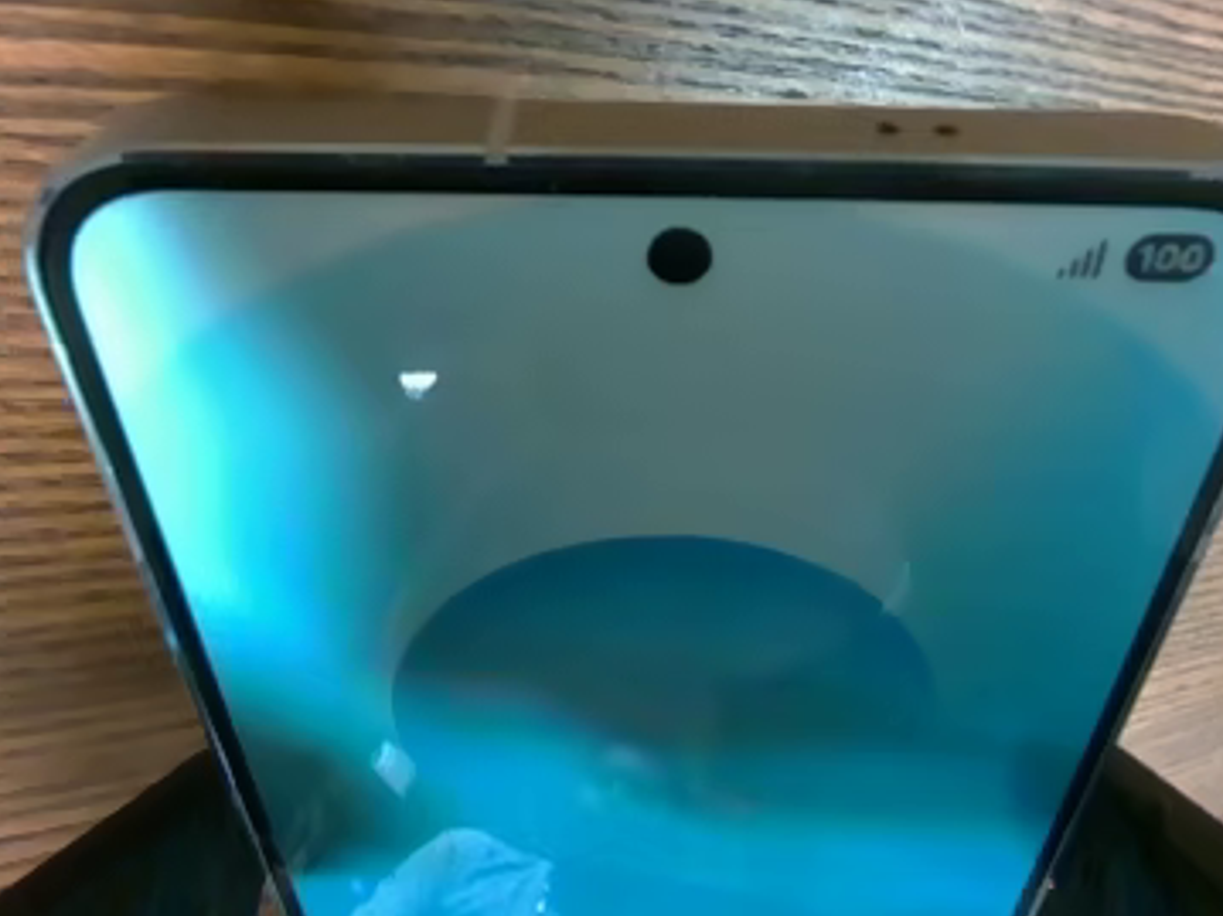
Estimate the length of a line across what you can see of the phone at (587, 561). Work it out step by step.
Actual span ≈ 6.5 cm
Endpoints: (141, 561), (1194, 561)
Span in pixels = 1194 - 141 = 1053 px
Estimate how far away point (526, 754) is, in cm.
7.8
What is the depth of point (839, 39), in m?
0.10
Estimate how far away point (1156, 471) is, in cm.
6.5
